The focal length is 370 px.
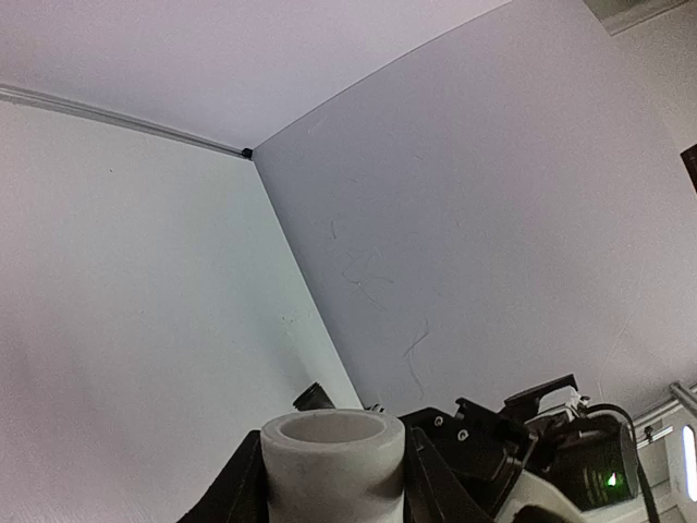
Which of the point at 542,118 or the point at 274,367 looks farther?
the point at 542,118

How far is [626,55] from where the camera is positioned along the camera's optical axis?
1.999 ft

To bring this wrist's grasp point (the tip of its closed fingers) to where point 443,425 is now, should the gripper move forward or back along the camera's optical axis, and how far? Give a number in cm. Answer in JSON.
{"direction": "forward", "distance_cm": 10.8}

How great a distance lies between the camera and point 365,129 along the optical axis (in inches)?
34.03

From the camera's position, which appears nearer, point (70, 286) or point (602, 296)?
point (70, 286)

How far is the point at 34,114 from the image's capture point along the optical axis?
0.377 metres

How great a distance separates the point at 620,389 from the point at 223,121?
43.86 inches

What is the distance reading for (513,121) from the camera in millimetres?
737

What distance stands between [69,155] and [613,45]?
112.1 cm

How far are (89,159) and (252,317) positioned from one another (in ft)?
1.280

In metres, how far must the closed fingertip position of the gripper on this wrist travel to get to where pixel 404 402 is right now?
0.835

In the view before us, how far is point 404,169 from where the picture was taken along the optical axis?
32.93 inches

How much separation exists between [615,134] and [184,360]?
0.952 meters

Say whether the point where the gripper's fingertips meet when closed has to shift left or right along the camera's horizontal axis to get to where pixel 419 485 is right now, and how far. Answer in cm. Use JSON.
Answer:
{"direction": "right", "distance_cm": 1.8}

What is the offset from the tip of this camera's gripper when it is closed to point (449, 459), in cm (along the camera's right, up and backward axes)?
(5.4, -5.0, -6.7)

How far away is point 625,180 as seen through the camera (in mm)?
643

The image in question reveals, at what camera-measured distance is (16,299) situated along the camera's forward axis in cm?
29.0

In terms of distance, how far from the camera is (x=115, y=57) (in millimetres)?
450

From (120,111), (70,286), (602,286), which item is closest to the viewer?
(70,286)

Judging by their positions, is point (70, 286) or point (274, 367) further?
point (274, 367)

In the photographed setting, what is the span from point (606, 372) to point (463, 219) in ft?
1.642

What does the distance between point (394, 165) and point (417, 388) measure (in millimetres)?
534

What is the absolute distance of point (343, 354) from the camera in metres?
0.903

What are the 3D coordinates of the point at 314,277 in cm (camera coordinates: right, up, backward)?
(-6.3, -5.6, -92.3)

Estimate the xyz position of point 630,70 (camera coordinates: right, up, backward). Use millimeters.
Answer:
(685, 434, -611)

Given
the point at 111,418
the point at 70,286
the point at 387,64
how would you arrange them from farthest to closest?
the point at 387,64, the point at 70,286, the point at 111,418

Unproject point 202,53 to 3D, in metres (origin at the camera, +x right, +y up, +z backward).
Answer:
(-0.238, 0.348, -0.550)
